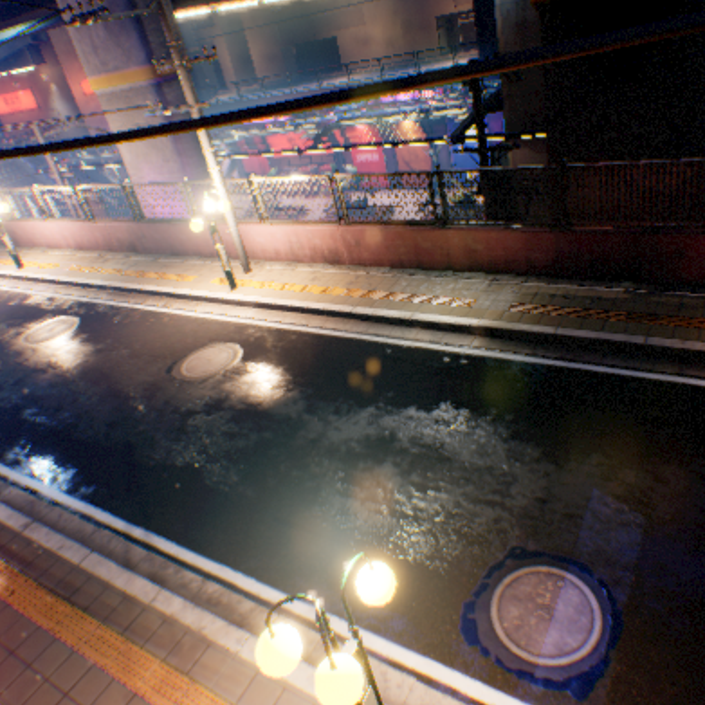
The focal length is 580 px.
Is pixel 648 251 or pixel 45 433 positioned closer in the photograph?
pixel 648 251

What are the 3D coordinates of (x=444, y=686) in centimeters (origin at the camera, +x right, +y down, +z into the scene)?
(86, 304, 553)

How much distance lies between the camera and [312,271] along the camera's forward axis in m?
14.1

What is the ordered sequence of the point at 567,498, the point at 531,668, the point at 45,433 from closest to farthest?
the point at 531,668
the point at 567,498
the point at 45,433

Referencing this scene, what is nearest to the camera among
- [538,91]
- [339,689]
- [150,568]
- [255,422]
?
[339,689]

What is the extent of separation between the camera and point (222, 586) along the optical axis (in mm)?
7033

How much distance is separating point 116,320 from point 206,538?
8.61 meters

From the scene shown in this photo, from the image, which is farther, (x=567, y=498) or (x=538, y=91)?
(x=538, y=91)

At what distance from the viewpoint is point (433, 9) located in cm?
5036

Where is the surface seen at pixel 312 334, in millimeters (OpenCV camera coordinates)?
(-781, -410, 11776)

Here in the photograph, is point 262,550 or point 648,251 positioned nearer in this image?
point 262,550

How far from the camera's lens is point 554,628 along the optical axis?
18.8 feet

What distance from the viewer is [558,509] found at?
6.85 meters

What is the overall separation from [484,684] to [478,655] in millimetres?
264

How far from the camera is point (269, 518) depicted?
7.79 m

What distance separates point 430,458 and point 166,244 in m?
12.2

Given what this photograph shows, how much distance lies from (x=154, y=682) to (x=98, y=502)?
353cm

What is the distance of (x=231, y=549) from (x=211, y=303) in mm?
7851

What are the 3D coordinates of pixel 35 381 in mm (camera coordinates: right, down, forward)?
(-6765, 561, 12706)

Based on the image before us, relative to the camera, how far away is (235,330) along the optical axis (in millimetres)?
12681

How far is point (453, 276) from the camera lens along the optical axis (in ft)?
39.7

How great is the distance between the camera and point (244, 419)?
386 inches

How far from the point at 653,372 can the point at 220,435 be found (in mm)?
6782
